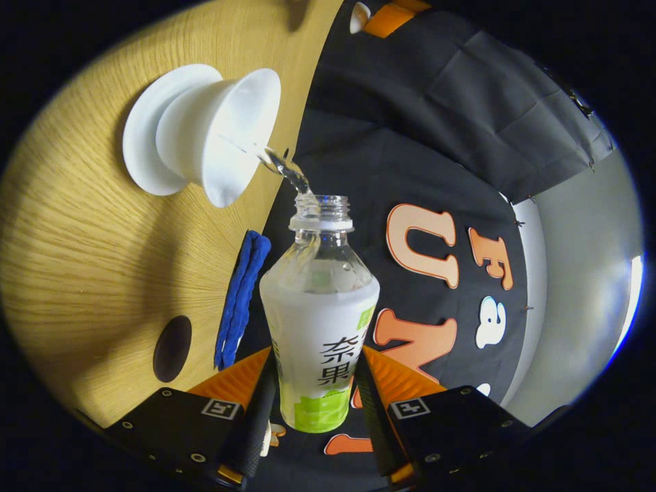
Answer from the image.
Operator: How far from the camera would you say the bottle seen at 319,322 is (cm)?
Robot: approximately 8.3 centimetres
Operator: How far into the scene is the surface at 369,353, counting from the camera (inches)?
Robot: approximately 4.6 inches
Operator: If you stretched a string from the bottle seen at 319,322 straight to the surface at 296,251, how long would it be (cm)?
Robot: approximately 3.7 centimetres
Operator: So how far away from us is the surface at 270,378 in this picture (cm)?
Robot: approximately 10.0 centimetres
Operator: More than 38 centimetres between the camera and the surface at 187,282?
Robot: nope
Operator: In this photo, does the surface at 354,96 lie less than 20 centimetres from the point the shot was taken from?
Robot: nope
